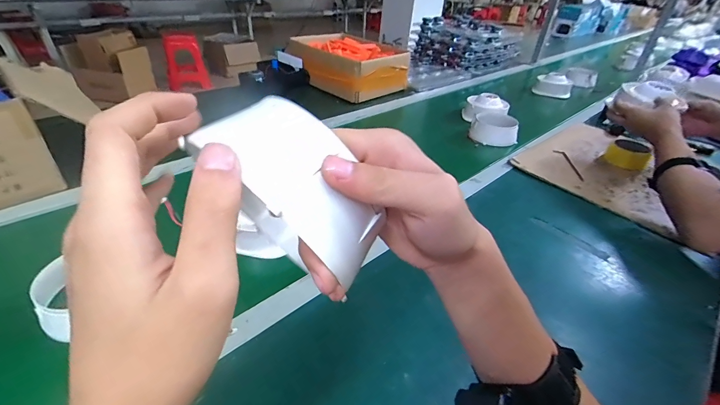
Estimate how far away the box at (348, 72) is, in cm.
118.8
